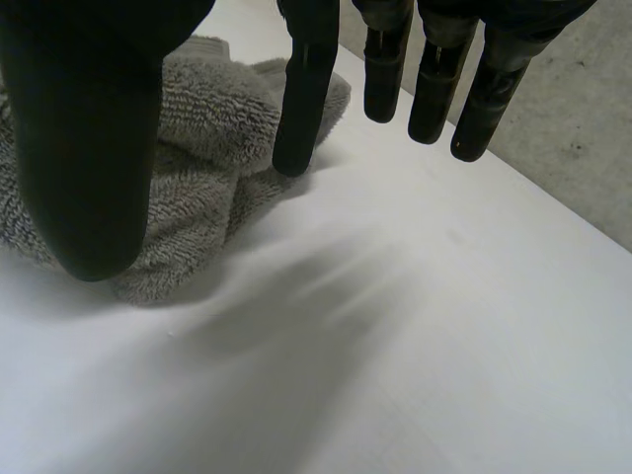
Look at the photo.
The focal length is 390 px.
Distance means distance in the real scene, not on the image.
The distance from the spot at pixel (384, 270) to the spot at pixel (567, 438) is 17.9 cm.
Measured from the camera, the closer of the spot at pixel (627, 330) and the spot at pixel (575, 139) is the spot at pixel (627, 330).
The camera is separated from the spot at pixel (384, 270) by 31.8 cm.
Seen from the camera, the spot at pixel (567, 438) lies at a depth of 28.2 cm.
